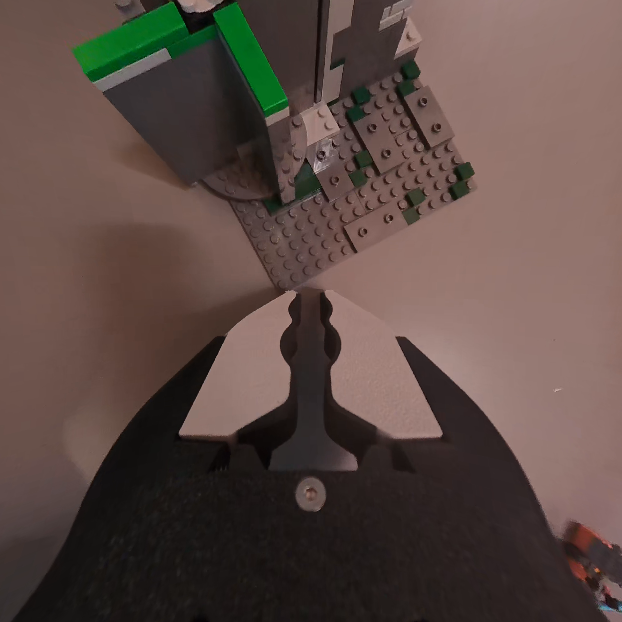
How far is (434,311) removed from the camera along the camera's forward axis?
150mm

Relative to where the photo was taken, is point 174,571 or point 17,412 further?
point 17,412

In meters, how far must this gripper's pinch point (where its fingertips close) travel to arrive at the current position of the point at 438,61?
0.158

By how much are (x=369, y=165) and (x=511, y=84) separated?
10.0 cm

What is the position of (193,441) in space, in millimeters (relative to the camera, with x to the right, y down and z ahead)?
(-28, 31, 63)

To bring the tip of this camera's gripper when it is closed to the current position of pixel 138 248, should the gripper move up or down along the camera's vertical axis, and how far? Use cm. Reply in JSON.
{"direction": "up", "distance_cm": 2.6}

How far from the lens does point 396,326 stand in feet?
0.490

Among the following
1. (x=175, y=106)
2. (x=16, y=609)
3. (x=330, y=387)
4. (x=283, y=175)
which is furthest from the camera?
(x=16, y=609)

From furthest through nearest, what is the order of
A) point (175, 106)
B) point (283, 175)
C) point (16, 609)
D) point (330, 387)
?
point (16, 609) > point (283, 175) > point (175, 106) > point (330, 387)

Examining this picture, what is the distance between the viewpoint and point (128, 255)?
0.478ft

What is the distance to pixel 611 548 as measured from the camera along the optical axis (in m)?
0.132

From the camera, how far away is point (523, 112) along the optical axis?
0.154 metres

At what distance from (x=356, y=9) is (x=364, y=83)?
44mm

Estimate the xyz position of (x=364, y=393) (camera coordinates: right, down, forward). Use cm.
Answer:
(1.5, 2.3, 7.4)

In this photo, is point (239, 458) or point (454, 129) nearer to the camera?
point (239, 458)

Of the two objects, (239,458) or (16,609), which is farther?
(16,609)

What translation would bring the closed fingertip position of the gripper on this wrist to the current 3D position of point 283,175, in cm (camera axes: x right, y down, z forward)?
(-1.2, -5.3, -2.6)

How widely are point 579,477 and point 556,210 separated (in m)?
0.155

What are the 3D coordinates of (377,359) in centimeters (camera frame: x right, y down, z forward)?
(2.2, 1.6, 8.6)

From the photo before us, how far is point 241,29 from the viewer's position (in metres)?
0.076

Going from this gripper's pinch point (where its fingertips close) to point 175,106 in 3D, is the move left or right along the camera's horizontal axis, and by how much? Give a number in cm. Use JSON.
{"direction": "left", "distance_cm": 5.0}

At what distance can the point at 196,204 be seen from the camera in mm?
148

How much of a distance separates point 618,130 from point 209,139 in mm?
235

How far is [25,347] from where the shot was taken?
0.142 metres

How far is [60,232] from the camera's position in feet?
0.474

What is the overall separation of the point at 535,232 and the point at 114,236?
0.242 m

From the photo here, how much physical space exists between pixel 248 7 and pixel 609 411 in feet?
0.838
